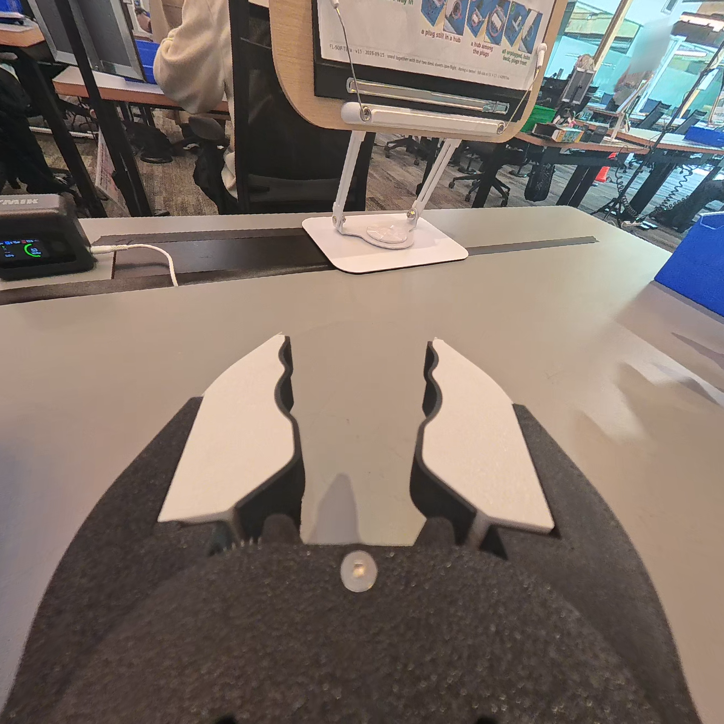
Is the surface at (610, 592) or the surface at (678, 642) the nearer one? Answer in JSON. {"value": "surface at (610, 592)"}
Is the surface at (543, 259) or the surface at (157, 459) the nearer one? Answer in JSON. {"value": "surface at (157, 459)"}
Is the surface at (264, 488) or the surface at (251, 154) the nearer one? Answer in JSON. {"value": "surface at (264, 488)"}
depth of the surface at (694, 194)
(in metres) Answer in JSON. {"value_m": 3.194}
